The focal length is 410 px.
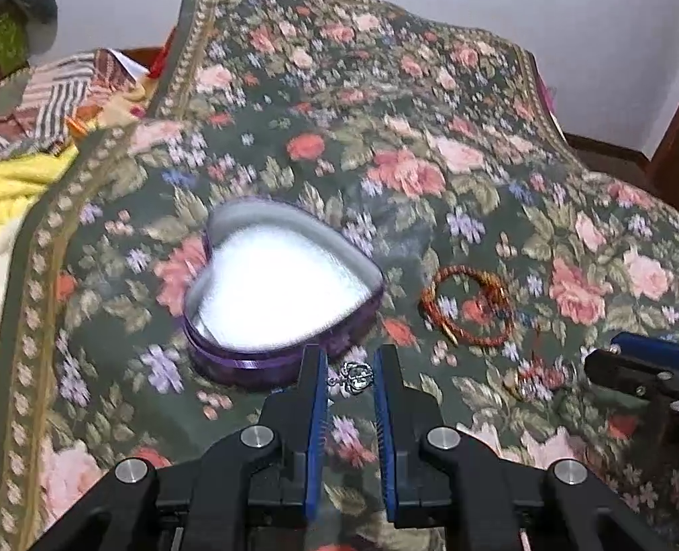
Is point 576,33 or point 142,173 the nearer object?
point 142,173

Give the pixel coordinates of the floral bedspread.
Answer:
[419,145]

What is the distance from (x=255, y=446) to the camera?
7.5 cm

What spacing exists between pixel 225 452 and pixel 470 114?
0.68 m

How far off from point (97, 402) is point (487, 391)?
20.2cm

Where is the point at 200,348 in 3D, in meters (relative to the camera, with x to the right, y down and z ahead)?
(-0.060, 0.032, 0.169)

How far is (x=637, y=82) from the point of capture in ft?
4.93

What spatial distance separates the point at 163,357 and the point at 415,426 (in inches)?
5.58

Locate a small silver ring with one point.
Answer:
[356,377]

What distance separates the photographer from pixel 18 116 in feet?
2.10

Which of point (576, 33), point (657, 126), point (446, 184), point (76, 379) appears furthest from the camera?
point (657, 126)

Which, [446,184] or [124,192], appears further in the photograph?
[446,184]

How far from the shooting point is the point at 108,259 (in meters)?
0.21

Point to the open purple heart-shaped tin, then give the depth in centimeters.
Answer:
(282,293), 20.0 centimeters

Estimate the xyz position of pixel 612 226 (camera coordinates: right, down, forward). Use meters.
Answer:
(0.246, -0.042, 0.312)

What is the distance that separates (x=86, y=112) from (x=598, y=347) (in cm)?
93.1

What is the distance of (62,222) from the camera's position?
0.23 metres

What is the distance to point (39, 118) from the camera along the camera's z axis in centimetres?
65.5

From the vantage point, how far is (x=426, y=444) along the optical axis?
0.08 m

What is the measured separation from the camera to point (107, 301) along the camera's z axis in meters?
0.20
